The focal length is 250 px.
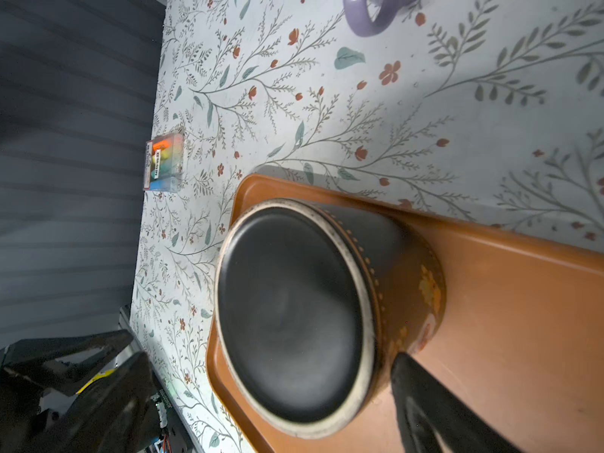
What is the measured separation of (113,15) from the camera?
47.7 cm

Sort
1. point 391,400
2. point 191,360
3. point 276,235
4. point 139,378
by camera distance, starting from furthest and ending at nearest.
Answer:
point 191,360, point 391,400, point 276,235, point 139,378

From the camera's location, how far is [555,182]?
0.155 m

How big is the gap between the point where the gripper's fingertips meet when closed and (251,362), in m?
0.046

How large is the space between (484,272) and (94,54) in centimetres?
71.2

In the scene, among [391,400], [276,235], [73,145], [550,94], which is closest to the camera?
[276,235]

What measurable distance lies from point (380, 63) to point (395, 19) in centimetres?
3.1

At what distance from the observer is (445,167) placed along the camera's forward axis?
0.609ft

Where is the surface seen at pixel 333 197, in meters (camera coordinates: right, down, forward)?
(0.026, -0.025, 0.229)

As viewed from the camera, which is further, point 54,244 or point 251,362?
point 54,244

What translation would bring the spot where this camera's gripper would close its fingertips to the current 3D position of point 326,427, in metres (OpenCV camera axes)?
(0.022, 0.029, 0.014)

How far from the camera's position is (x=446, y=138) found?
0.186 meters

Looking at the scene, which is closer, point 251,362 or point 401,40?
point 251,362

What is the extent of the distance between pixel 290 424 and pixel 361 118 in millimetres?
208

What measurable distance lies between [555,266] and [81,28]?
747 mm

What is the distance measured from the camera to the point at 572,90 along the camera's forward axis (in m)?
0.152

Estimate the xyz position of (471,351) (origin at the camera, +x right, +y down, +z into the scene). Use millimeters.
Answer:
(103, 72, 172)

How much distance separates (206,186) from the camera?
371 millimetres

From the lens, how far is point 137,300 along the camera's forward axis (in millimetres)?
535

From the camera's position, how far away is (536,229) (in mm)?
159

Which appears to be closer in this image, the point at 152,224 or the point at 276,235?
the point at 276,235

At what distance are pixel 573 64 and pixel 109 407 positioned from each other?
0.813 feet

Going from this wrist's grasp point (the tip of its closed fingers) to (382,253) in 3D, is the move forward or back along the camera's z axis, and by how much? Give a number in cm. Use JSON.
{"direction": "forward", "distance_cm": 2.6}

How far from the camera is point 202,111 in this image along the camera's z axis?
384 mm

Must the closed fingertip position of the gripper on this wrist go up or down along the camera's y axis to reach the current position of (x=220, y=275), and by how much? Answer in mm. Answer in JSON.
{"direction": "up", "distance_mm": 21}

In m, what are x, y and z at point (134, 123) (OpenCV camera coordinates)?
(-0.397, -0.229, 0.552)

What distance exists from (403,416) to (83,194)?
0.674 meters
